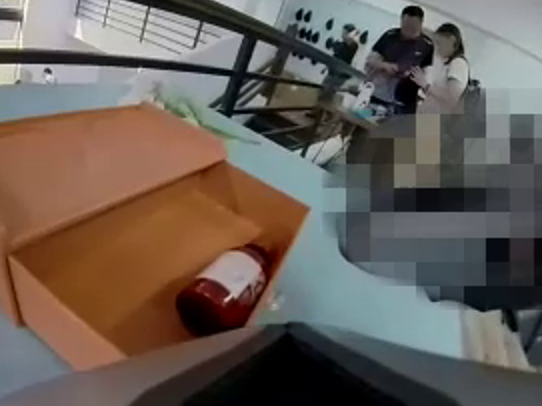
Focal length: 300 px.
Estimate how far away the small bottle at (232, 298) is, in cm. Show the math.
Actual size ≈ 4.4 cm
Edges: (204, 270), (249, 315)
Size in the image = √((249 - 204)² + (315 - 270)²) = 64 px
Depth = focal length · actual size / size in the image = 300 · 4.4 / 64 = 20.6 cm
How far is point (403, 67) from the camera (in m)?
2.277
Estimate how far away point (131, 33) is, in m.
4.557
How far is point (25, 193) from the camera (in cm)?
16.0
